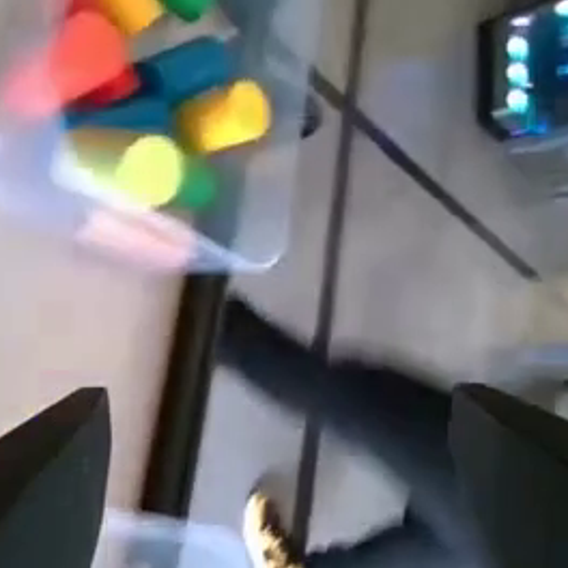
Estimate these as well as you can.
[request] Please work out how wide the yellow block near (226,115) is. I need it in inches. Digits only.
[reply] 1
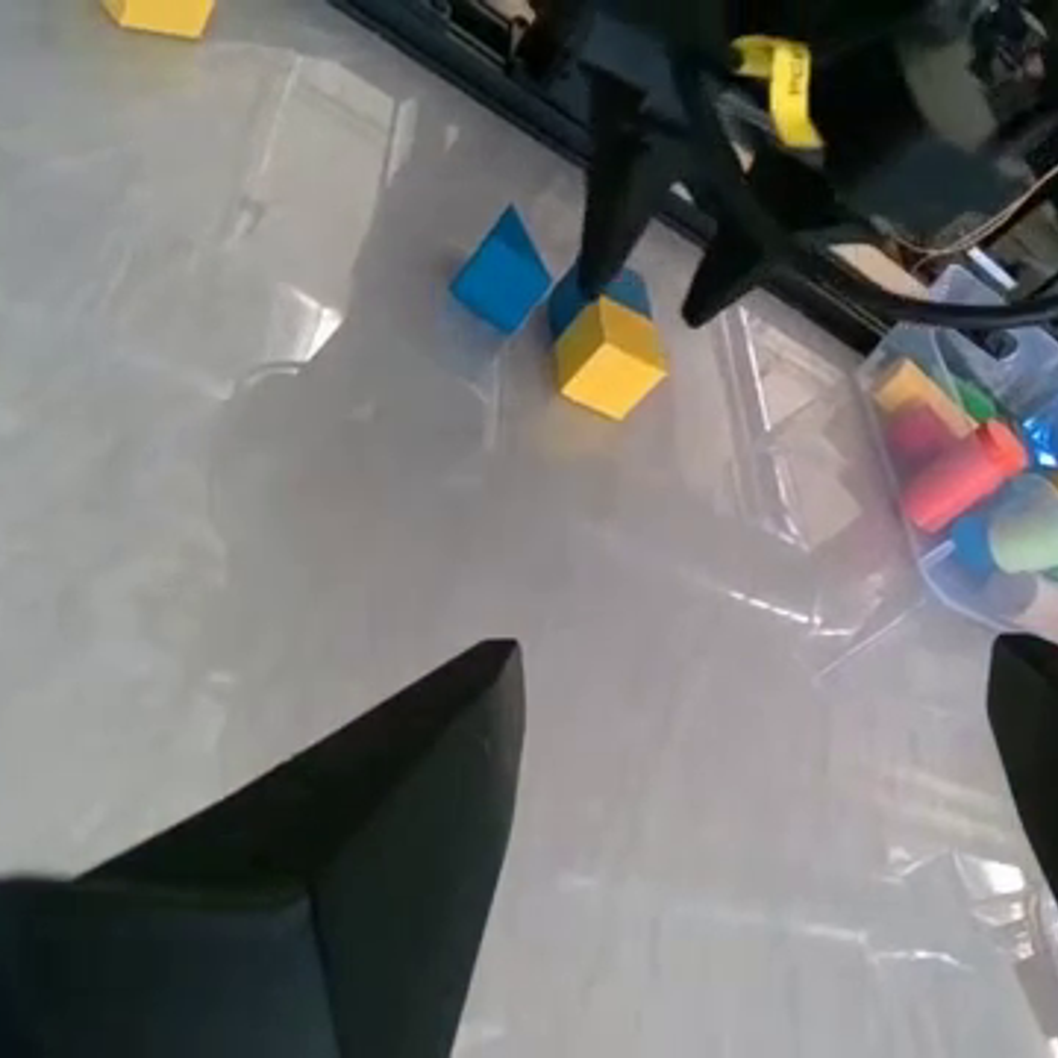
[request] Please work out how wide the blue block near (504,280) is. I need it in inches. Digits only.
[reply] 1
